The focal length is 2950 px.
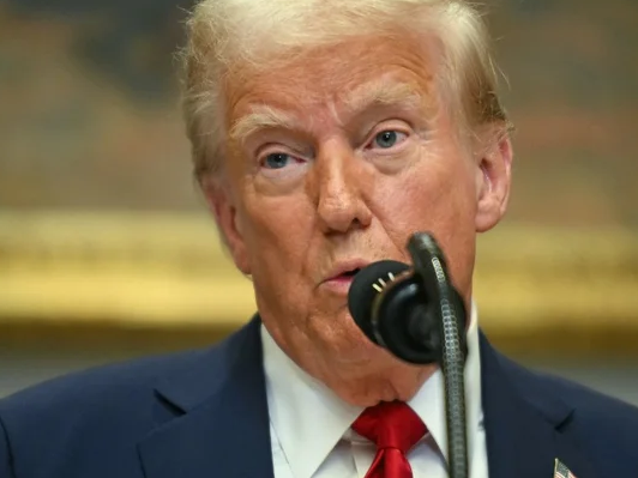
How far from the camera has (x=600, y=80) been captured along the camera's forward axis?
10.3 m

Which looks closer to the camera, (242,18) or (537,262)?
(242,18)

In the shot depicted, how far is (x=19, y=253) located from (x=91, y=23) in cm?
93

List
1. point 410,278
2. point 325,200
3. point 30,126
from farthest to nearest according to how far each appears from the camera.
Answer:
point 30,126 → point 325,200 → point 410,278

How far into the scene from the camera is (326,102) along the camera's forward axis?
576cm

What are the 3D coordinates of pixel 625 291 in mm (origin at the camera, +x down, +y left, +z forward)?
(178, -1033, 9941)

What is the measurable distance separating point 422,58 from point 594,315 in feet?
13.0

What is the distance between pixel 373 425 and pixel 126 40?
4.32 meters

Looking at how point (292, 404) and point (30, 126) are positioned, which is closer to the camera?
point (292, 404)

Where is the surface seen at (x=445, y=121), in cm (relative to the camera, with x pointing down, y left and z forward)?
(-24, -26, 602)

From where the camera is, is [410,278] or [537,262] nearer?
[410,278]

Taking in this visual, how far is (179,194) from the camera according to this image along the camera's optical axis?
9901 mm

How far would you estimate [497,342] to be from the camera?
32.1ft

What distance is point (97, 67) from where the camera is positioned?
32.7 ft

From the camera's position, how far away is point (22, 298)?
30.9 feet

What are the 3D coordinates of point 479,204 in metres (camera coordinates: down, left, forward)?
(-0.07, -0.34, 6.29)

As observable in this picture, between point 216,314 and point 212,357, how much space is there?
319 cm

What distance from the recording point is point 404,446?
19.1ft

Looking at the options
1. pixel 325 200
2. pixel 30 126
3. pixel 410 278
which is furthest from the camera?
pixel 30 126

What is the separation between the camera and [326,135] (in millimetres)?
5784

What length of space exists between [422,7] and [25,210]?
382 cm

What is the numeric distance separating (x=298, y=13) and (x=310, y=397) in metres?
0.77

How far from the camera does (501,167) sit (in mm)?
6426
